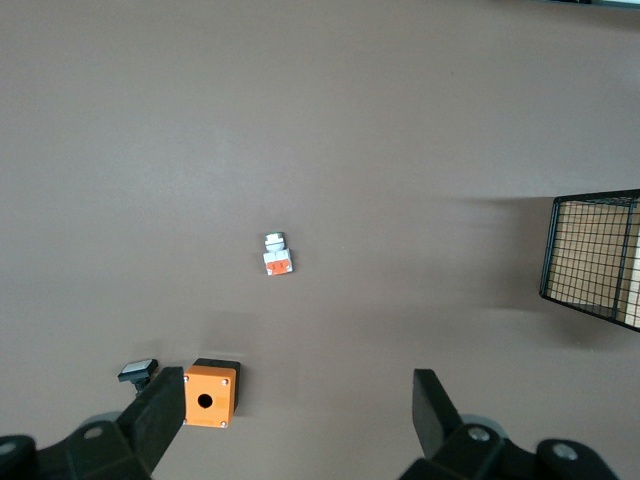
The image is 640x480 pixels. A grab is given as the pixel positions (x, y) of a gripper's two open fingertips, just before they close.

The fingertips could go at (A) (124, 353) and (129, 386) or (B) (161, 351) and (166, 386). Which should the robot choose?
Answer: A

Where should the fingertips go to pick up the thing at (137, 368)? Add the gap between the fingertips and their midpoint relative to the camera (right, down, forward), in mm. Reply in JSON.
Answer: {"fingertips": [[136, 356], [144, 387]], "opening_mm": 51, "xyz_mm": [-292, 204, 615]}

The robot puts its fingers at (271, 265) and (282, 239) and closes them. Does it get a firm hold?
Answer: No

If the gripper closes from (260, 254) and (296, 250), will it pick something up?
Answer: Yes

